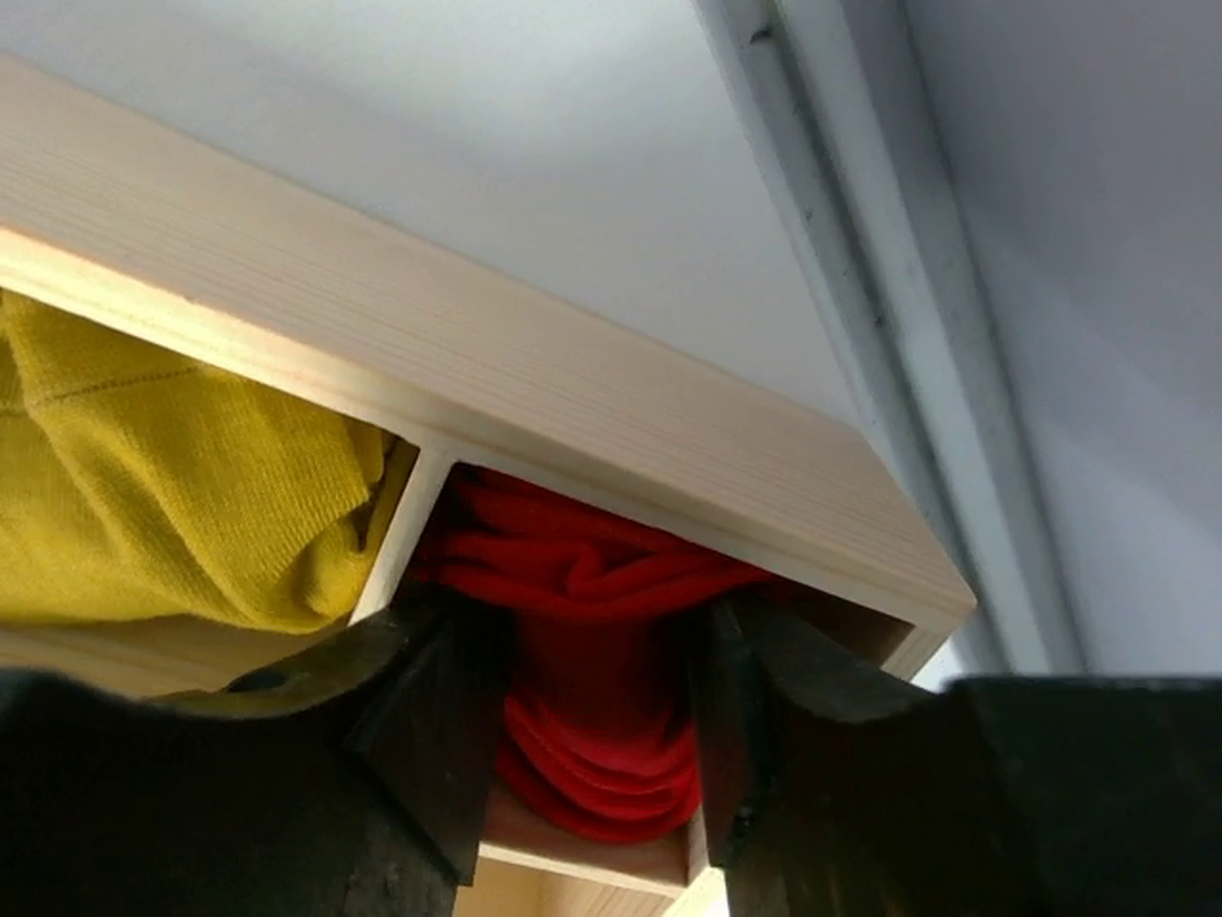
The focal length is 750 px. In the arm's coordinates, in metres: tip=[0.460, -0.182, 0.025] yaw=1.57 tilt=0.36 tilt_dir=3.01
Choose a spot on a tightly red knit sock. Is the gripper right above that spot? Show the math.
Tightly red knit sock: at (600, 736)
Going straight down, the gripper lands at: (599, 547)
Error right in the picture ≈ 0.000 m
Error up in the picture ≈ -0.009 m
Picture right, in the arm's axes = (cos(yaw), sin(yaw)) = (cos(1.57), sin(1.57)) = (0.001, 1.000)
Picture up, in the arm's axes = (-sin(yaw), cos(yaw)) = (-1.000, 0.001)
Move = error right · picture right + error up · picture up = 0.000 · (0.001, 1.000) + (-0.009) · (-1.000, 0.001) = (0.009, 0.000) m
Goal = tip + move = (0.460, -0.182) + (0.009, 0.000) = (0.469, -0.182) m
Length of the move = √(0.009² + 0.000²) = 0.009 m
Lined up (within 0.02 m)? 0.009 < 0.02, so yes
